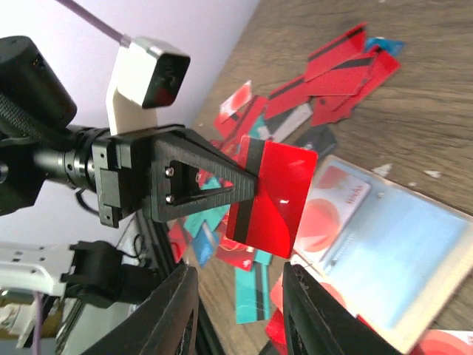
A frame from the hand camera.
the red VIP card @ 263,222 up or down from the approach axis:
Down.
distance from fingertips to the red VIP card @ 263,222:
12.1 cm.
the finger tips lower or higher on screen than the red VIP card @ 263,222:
Lower.
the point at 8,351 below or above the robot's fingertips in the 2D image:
Below.
